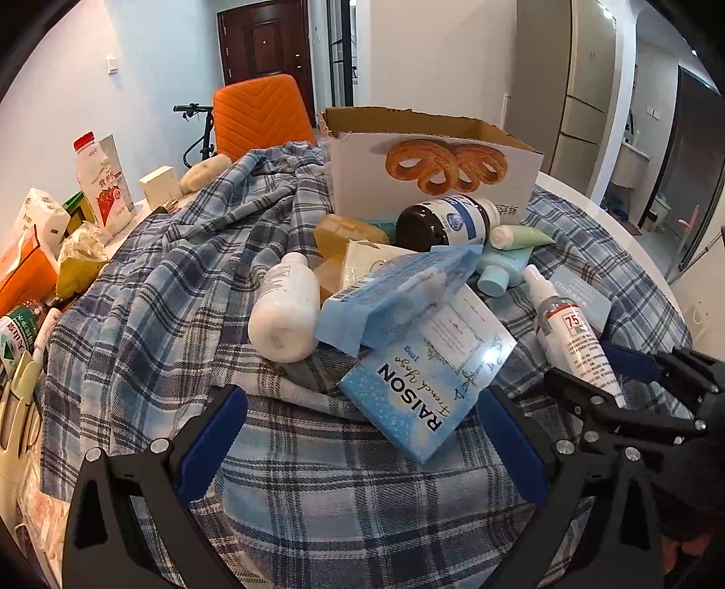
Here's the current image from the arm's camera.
Report the depth value at the surface at 490,251. Give it in centimeters.
Answer:
I'd say 21.0 centimeters.
Depth estimate for the surface at 518,484, please. Give it in centimeters.
Answer:
Somewhere near 6.4 centimeters.
The surface at 522,228 — depth? Give it in centimeters.
Answer:
21.2 centimeters or so.
